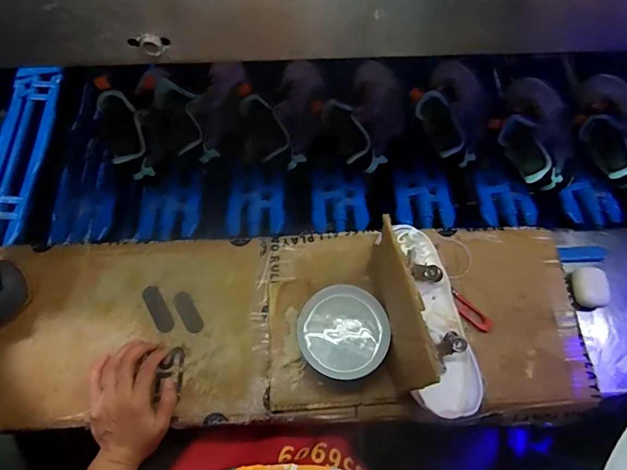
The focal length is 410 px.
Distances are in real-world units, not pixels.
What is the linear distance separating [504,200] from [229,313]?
0.483 m

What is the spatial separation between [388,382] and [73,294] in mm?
449

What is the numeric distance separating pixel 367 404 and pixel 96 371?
13.39 inches

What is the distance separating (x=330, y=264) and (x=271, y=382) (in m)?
0.182

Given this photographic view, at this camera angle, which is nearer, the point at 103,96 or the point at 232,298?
the point at 232,298

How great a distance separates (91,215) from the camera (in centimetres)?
68.5

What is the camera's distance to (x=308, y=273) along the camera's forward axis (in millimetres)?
594

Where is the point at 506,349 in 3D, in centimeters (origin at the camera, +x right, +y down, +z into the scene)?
(26.3, 15.6, 55.9)

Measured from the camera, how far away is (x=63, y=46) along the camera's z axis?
0.343 m

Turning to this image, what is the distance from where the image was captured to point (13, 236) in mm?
682

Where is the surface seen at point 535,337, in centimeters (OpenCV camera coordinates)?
(30.2, 13.9, 55.6)

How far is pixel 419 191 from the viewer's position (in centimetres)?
71.0

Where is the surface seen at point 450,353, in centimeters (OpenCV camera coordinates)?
(16.4, 14.2, 49.3)

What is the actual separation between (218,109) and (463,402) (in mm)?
582

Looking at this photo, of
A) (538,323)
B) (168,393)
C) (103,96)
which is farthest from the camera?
(103,96)

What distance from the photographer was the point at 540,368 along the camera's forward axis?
0.539 meters

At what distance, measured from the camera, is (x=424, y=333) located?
38.6cm

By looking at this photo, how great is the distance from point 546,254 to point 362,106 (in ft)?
1.245

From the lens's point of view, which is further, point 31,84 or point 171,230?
point 31,84

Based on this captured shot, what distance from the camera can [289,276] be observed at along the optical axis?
59.1cm

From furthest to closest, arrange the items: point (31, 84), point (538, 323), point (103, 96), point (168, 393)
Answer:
point (31, 84) > point (103, 96) > point (538, 323) > point (168, 393)

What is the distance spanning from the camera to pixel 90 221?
681 mm
